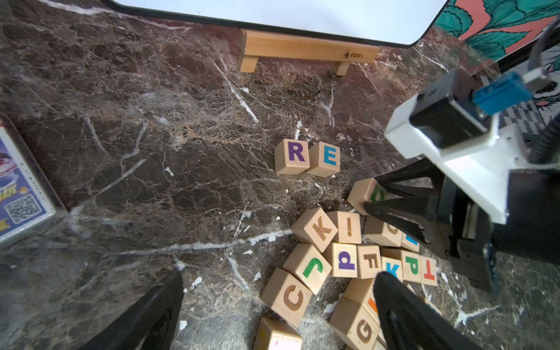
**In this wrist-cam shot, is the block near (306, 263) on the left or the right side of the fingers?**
Right for the block near (306, 263).

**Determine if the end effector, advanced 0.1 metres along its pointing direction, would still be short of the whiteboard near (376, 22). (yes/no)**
Yes

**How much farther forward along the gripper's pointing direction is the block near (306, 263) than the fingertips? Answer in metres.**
Roughly 0.063 metres.

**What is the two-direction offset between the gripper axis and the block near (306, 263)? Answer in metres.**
The sideways and vertical offset from the gripper's axis to the block near (306, 263) is 0.029 metres to the right and 0.065 metres down.

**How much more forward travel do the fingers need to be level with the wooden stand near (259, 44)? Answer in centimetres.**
I'd say 16.6 centimetres.

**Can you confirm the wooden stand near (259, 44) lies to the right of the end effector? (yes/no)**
No

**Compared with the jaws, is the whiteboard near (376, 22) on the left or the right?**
From what I can see, right.

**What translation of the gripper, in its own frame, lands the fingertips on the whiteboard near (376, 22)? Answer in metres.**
The gripper should go 0.132 metres to the right, 0.133 metres up and 0.247 metres forward.

